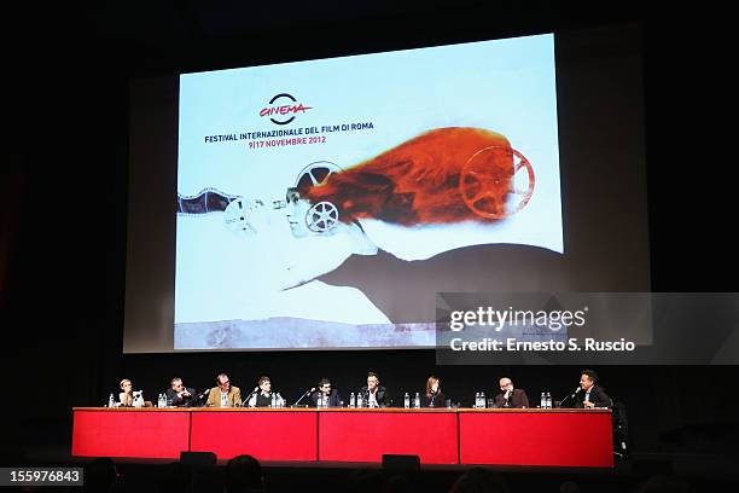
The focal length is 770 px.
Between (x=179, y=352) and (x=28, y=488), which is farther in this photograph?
(x=179, y=352)

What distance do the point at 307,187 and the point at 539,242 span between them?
94.6 inches

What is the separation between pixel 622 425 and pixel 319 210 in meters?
3.54

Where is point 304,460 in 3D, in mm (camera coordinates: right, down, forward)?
(-552, 1831, 6590)

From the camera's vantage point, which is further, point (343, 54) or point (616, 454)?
point (343, 54)

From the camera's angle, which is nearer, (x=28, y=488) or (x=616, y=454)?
(x=28, y=488)

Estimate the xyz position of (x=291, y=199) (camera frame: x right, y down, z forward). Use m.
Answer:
(-0.81, -0.48, 7.98)

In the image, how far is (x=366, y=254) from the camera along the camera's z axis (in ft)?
25.5

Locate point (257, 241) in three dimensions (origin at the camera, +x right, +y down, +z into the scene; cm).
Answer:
(-116, -6, 804)

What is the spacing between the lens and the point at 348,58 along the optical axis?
8008 millimetres

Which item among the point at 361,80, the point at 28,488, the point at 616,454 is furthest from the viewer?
the point at 361,80

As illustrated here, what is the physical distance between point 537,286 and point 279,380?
9.82ft

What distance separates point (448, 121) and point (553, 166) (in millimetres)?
1125

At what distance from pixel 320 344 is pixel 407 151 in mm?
2131

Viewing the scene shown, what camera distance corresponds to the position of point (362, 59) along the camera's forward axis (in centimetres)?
796

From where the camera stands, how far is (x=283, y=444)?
22.0 feet

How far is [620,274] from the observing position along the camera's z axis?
282 inches

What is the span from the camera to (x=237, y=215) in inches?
320

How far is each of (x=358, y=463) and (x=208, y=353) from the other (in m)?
3.05

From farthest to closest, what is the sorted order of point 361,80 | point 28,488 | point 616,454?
point 361,80
point 616,454
point 28,488

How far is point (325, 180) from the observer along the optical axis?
26.0 ft

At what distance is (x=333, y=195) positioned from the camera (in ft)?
25.9

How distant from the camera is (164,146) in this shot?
8516 mm
